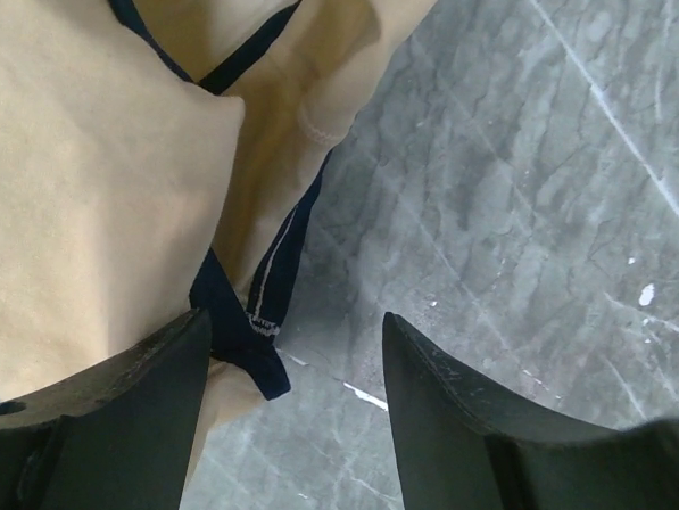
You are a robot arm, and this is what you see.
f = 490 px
Depth-wise, which is further back, the spot at <339, 389> or the spot at <110, 509>?
1: the spot at <110, 509>
2: the spot at <339, 389>
2
In the actual world, the spot at <412, 375> is how far from the spot at <339, 389>?
1: 12.3 centimeters
2: 8.7 centimeters
3: 4.4 centimeters
4: 6.2 centimeters
2
Quick check: how far is the spot at <258, 224> from the spot at <548, 394>?
1: 19.6 centimeters
2: 13.1 centimeters
3: 29.4 centimeters
2
Is the distance from the camera to the spot at <412, 375> greater than the distance to the spot at <537, 50>?
1: Yes
2: No
2
I'd like the distance from the camera to the spot at <258, 224>.
1: 15.4 centimeters
2: 29.6 centimeters
1
How far is the spot at <548, 394> from where the picture was taken?
1: 19.3 centimeters
2: 39.6 centimeters
1
